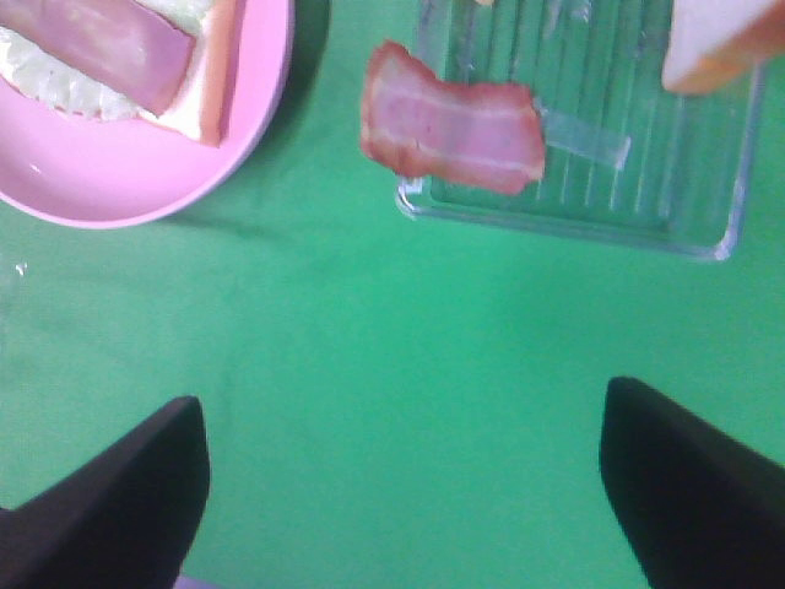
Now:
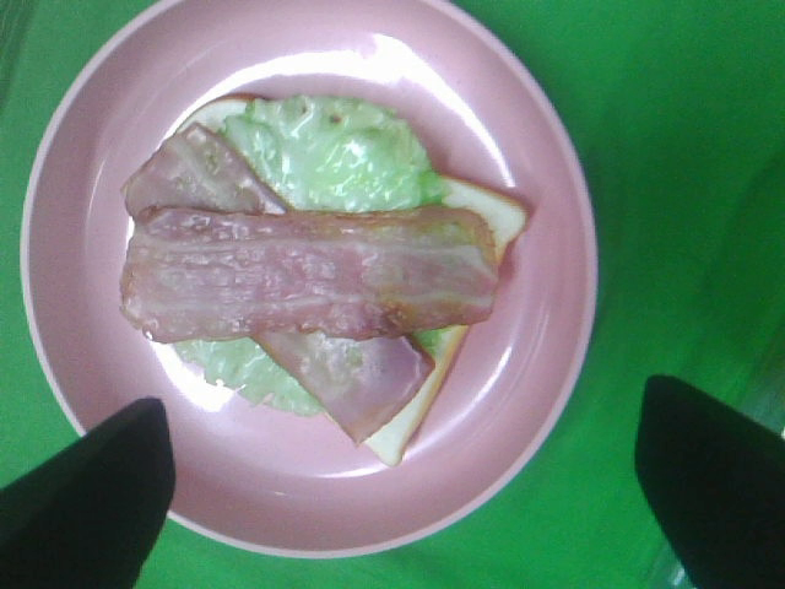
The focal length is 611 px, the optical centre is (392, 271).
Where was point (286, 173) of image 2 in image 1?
out of view
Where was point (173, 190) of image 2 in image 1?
out of view
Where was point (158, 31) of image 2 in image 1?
out of view
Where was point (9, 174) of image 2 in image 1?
out of view
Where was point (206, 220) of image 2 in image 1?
out of view
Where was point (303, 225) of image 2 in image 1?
out of view
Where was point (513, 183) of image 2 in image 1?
out of view
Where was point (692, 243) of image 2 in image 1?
out of view
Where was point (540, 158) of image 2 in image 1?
out of view
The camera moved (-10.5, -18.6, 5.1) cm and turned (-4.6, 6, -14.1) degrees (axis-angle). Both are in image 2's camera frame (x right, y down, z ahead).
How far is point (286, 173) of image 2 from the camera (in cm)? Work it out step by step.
In image 1: out of view, so can't triangulate
Estimated depth ≈ 21.8 cm
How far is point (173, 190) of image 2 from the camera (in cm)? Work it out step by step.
In image 1: out of view, so can't triangulate
Estimated depth ≈ 21.8 cm
